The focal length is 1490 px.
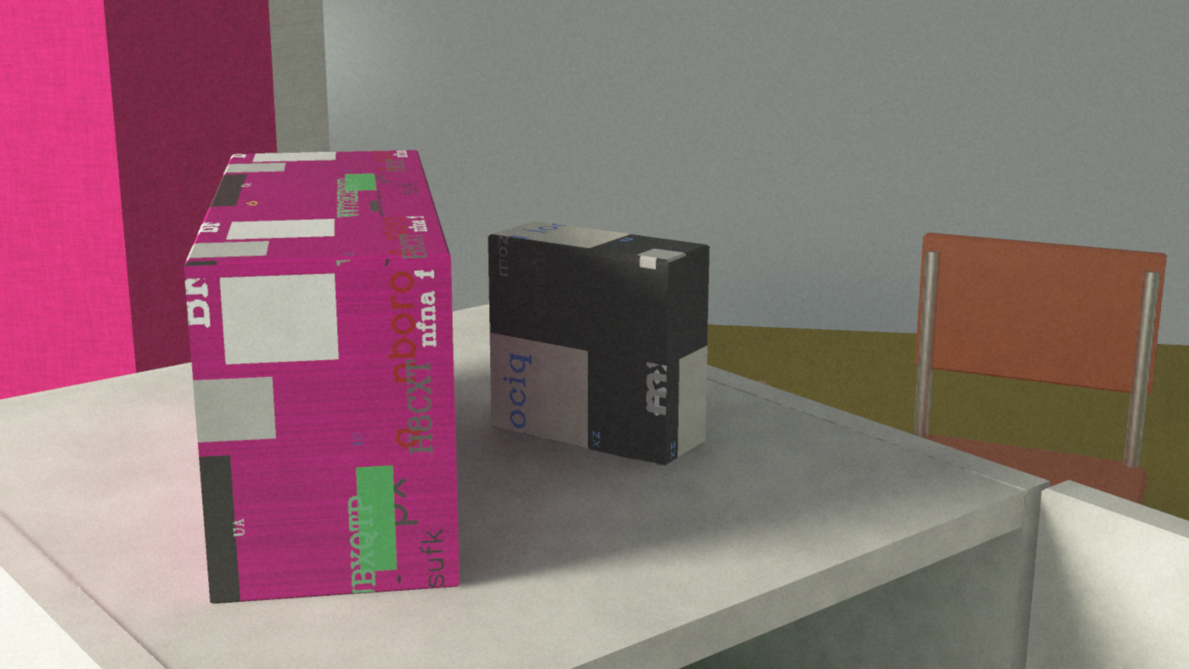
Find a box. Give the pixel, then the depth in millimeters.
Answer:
(324, 378), 386 millimeters

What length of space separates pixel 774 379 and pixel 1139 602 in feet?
13.873

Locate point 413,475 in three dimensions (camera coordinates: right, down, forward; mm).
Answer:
(-48, 38, 397)

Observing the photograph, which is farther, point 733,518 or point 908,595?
point 908,595

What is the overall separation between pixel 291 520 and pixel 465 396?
17.7 centimetres

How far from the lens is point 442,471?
398 mm

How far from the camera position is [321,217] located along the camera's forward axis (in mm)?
426

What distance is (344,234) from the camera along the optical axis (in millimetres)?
404

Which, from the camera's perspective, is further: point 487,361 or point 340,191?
point 487,361

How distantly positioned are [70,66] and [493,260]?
1.326 metres

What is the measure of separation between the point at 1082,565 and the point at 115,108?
1.450 metres

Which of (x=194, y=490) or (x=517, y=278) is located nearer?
(x=194, y=490)

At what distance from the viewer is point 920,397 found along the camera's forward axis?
2.799 m

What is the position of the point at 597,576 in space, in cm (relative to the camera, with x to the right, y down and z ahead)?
(0.1, 6.8, 41.6)

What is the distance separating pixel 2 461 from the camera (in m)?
0.501

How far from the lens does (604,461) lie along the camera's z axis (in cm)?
50.2

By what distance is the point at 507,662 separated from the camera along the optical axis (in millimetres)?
368

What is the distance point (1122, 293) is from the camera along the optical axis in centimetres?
261.2
